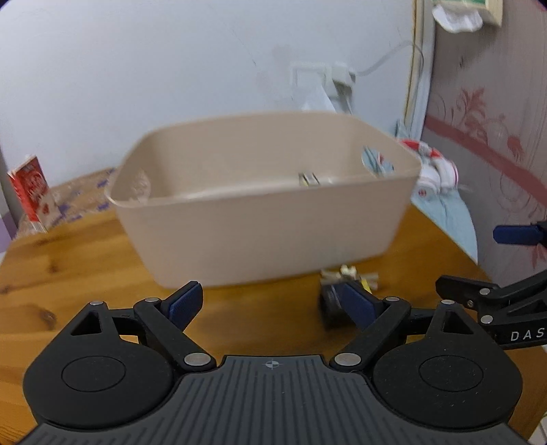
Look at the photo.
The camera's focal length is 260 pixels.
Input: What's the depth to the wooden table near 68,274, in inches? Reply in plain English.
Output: In this image, the depth of the wooden table near 68,274 is roughly 10.1 in.
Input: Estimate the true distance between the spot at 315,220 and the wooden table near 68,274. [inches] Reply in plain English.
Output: Going straight from the spot at 315,220 to the wooden table near 68,274 covers 12.7 in.
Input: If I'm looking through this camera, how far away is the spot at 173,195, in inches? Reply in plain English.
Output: From where the picture was taken, the spot at 173,195 is about 14.3 in away.
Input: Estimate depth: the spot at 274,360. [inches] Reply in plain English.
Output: The depth at the spot at 274,360 is 2.4 in.
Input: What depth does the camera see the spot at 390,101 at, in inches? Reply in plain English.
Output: The camera is separated from the spot at 390,101 by 25.3 in.
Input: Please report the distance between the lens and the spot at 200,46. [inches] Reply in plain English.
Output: Seen from the camera, the spot at 200,46 lies at a depth of 16.8 in.
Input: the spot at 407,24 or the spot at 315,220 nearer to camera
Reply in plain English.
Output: Of the spot at 407,24 and the spot at 315,220, nearest the camera position is the spot at 315,220.
